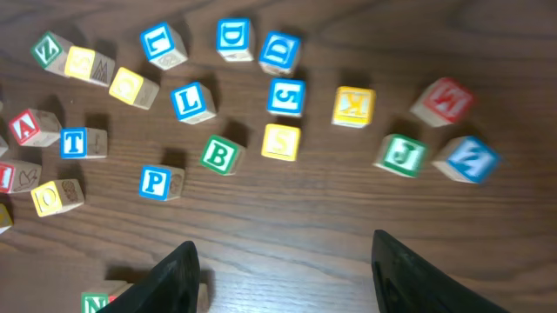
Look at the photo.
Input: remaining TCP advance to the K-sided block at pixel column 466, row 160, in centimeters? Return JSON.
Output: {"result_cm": 13.9}
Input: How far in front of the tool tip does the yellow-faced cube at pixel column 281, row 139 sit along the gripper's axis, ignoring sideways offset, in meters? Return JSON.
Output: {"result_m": 0.166}
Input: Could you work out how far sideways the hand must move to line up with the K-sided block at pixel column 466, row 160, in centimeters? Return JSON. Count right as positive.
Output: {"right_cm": 15.7}
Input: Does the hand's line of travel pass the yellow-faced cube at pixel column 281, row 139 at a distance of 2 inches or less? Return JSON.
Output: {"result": true}
